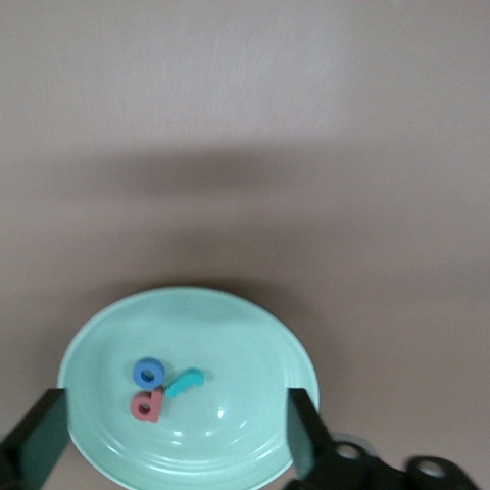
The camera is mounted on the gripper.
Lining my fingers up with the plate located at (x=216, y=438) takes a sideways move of 0.9 inches to the right.
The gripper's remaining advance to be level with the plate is 6.3 inches.
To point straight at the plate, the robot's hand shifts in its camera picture down.
